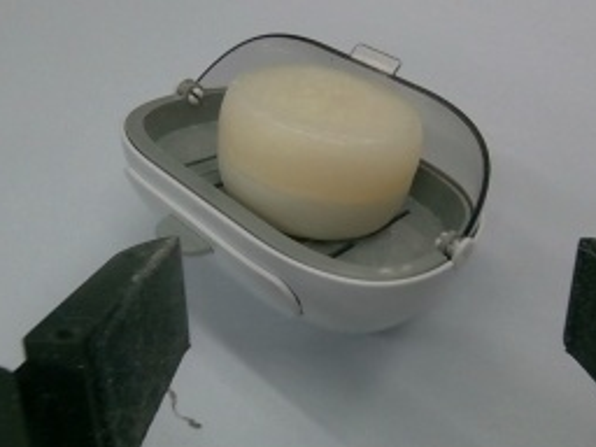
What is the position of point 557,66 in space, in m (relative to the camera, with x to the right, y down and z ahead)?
(0.129, -0.078, 0.244)

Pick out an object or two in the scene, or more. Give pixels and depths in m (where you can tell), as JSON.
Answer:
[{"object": "clear lid", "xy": [450, 145]}, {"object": "cream soap bar", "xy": [322, 145], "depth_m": 0.146}, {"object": "soap dish", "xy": [310, 259], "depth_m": 0.137}]

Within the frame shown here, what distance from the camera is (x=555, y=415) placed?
154 millimetres

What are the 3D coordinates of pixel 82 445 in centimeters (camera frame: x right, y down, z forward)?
(-2.9, 3.0, 6.9)

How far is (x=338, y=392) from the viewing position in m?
0.174

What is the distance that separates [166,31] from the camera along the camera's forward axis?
1.054 ft

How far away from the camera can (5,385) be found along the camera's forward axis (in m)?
0.065

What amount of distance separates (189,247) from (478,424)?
0.355ft

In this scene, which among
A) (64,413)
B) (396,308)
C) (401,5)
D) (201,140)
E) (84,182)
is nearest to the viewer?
(64,413)

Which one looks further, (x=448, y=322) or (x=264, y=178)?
(x=448, y=322)

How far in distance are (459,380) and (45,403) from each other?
0.136 meters

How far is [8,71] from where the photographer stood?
329 millimetres

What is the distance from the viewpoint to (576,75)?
23.7 centimetres

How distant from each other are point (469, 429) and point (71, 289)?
17.0cm

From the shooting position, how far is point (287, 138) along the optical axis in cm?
14.8

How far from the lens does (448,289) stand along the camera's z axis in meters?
0.187

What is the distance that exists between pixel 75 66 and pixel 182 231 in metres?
0.210

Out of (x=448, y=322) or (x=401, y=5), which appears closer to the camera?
(x=448, y=322)
